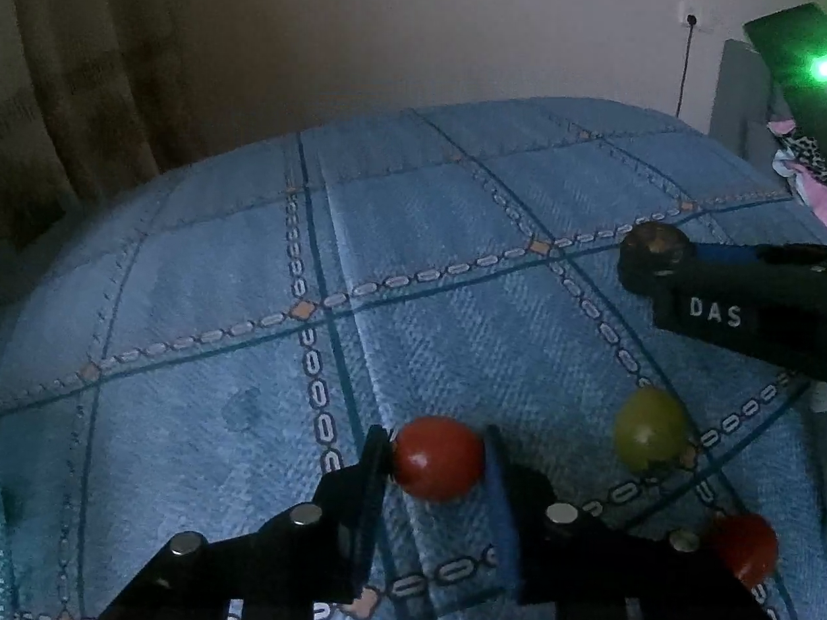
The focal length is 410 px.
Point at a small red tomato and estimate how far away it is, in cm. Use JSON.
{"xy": [440, 456], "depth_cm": 10.9}
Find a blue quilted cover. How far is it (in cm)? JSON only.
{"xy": [209, 349], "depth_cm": 16.9}
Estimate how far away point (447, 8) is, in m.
0.782
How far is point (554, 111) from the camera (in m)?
0.369
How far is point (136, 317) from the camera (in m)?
0.182
